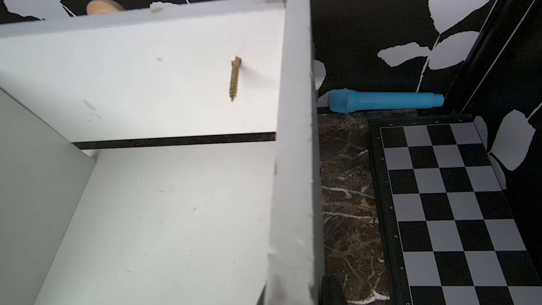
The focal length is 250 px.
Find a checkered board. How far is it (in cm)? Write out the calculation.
Position in the image: (457, 223)
Opposite edges: (385, 253), (519, 233)
Size in pixels = √((519 - 385)² + (253 - 233)²) = 135 px
Real size ≈ 18.2 cm
Distance from the camera = focal length × real size / size in pixels = 250 × 18.2 / 135 = 33.7 cm
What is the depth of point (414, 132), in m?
0.436
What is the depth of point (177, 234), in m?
0.181
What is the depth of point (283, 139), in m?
0.081
